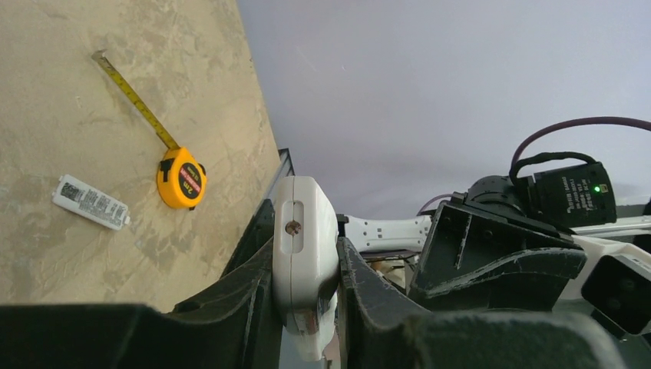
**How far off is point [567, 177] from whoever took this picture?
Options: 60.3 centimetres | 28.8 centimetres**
28.8 centimetres

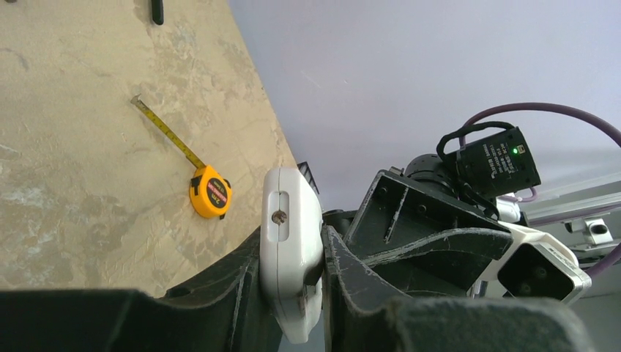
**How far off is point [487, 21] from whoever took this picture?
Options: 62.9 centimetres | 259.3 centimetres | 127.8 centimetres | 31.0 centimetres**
62.9 centimetres

